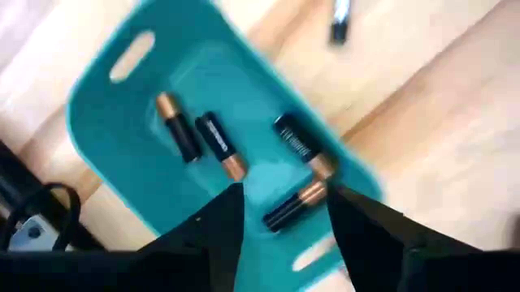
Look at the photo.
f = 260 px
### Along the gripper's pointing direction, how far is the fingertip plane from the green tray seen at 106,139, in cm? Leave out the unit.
4.7

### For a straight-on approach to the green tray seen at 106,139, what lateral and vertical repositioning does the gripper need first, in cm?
10.0 left, then 0.9 up

